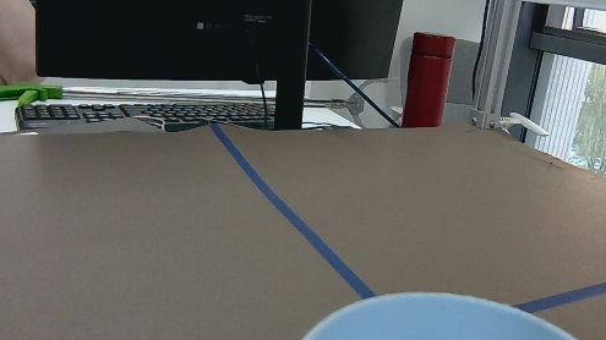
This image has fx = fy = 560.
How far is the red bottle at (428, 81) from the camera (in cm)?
84.0
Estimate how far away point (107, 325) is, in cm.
28.2
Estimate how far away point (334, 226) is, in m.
0.43
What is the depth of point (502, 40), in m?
0.76
